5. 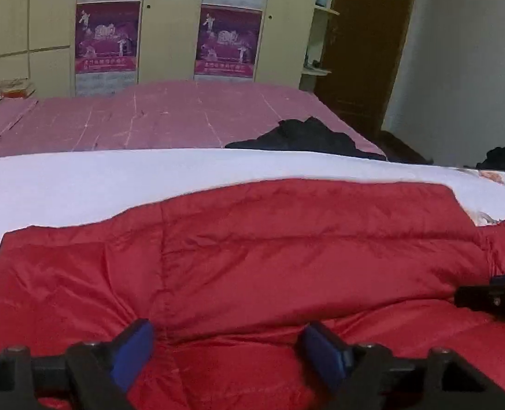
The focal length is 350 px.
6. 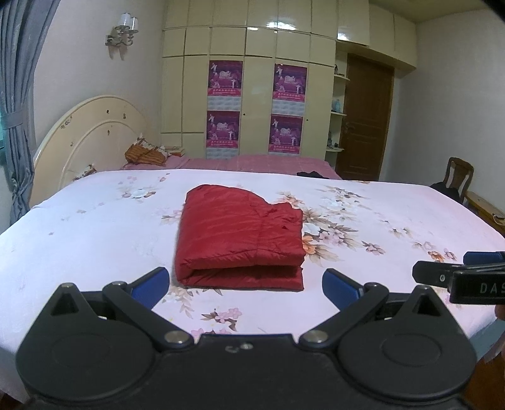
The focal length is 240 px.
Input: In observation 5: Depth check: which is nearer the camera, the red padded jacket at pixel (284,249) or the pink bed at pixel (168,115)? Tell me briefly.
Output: The red padded jacket, by the look of it.
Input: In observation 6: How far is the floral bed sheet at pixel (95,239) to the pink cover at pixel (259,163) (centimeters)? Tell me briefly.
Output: My estimate is 178.1 cm.
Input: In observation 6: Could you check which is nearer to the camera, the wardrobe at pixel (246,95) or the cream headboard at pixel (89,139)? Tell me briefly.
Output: The closer one is the cream headboard.
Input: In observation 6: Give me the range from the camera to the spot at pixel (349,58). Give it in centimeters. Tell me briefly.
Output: 252.0 cm or so.
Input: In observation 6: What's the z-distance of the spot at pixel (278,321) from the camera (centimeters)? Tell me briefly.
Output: About 32.1 cm from the camera.
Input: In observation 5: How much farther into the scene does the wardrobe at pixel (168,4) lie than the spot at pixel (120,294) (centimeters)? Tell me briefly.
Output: Close to 165.2 cm.
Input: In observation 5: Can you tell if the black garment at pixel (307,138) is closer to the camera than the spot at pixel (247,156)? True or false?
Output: false
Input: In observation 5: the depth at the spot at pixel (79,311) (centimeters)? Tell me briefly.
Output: Close to 12.3 cm.
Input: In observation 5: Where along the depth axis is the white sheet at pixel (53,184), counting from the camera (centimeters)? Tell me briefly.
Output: That's 24.7 cm.
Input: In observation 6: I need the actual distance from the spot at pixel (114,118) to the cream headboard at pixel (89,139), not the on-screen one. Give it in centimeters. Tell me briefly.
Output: approx 39.0 cm
